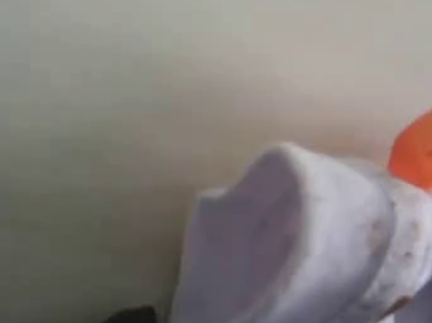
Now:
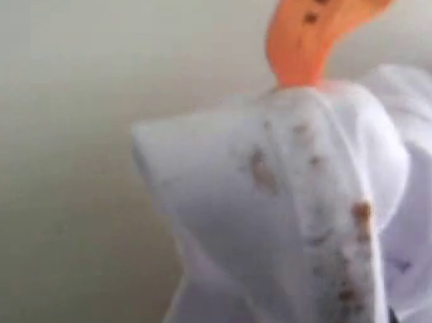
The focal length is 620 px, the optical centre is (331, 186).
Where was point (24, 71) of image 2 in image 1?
[328, 124]
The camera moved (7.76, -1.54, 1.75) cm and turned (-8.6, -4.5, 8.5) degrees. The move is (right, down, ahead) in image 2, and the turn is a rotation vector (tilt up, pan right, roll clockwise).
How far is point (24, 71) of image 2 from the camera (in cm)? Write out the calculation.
Same point in image 1: (328, 124)
Lens distortion: too large to triangulate
Depth ≈ 14.3 cm
